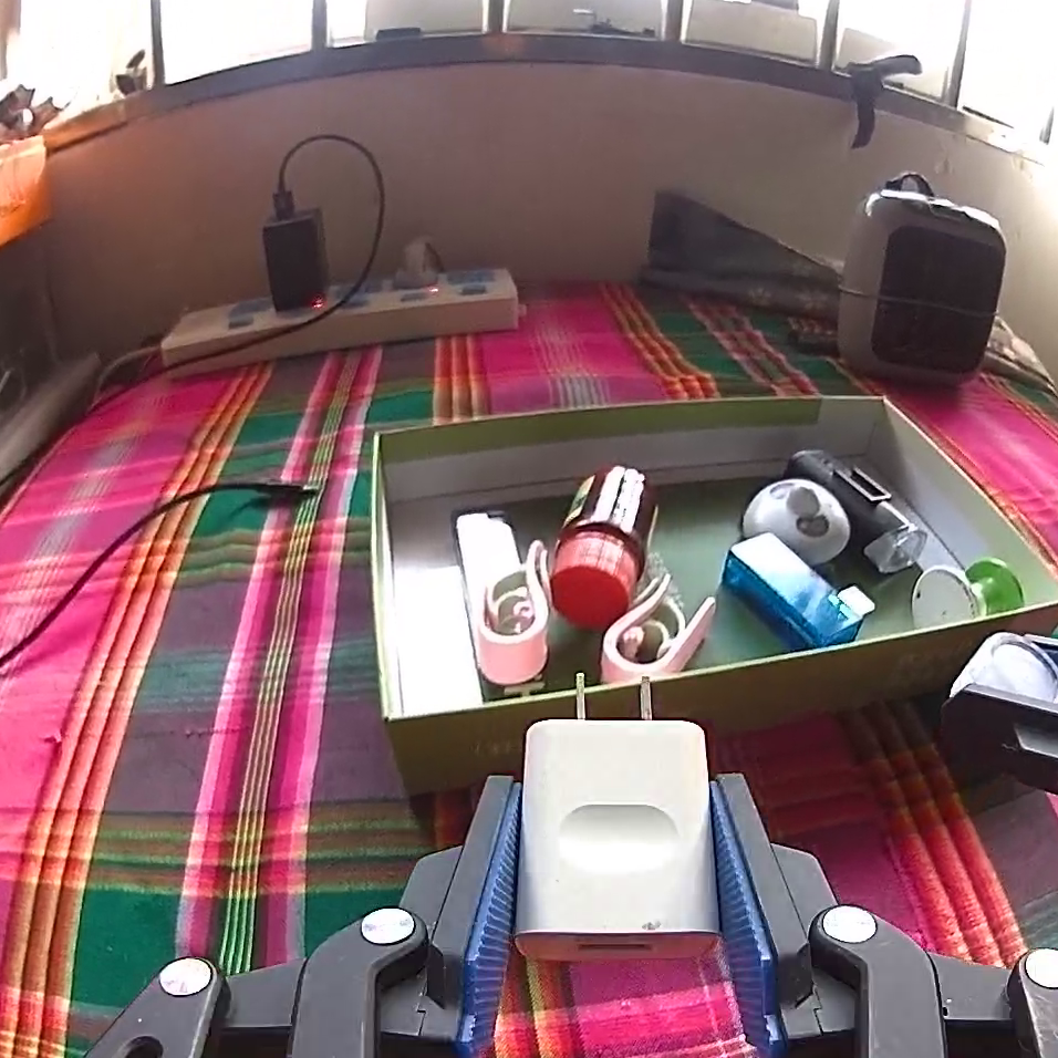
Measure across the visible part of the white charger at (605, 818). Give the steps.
True span ≈ 3.0 cm
Opposite edges: (521, 818), (708, 818)
Span in the image = 708 - 521 = 187 px
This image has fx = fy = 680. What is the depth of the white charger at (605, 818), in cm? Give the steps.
Depth = focal length × true span / span in the image = 680 × 3.0 / 187 = 10.9 cm
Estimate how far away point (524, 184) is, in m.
0.46
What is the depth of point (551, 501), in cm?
28.2
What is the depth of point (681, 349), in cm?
42.4
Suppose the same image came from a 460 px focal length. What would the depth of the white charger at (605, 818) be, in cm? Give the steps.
Depth = focal length × true span / span in the image = 460 × 3.0 / 187 = 7.4 cm
